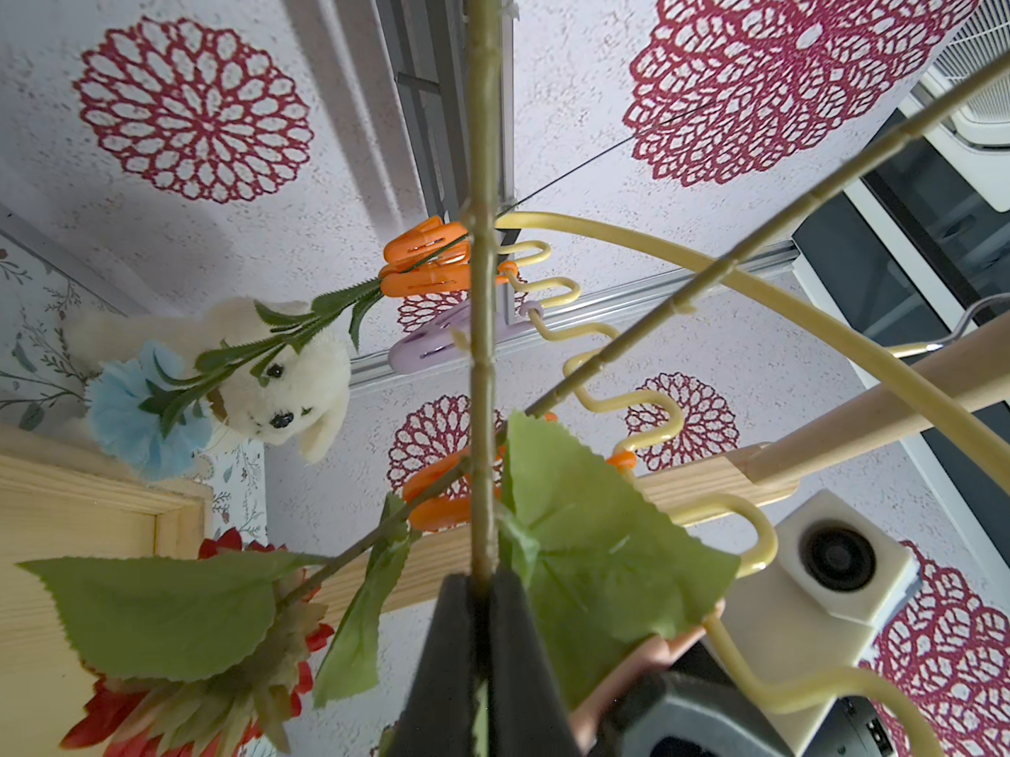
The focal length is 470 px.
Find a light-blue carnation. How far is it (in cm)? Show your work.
Pixel: (140, 414)
Endpoints: (117, 361), (184, 475)
Size in the image = sqrt((184 - 117)^2 + (475 - 361)^2) = 132 px
Physical size: about 9.2 cm
Distance = focal length * physical size / size in the image = 470 * 9.2 / 132 = 32.8 cm
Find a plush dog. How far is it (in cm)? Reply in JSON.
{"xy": [280, 379], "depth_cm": 37.4}
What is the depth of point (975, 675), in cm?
60.6
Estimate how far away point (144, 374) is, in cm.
34.3
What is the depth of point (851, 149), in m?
0.677
